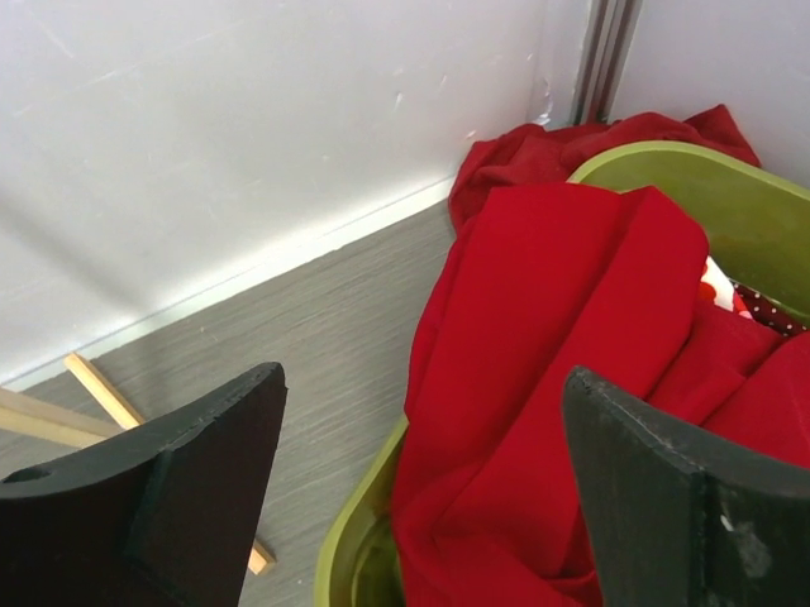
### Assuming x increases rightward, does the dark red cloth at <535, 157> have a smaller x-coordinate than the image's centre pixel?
no

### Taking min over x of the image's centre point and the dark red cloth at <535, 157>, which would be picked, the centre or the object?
the centre

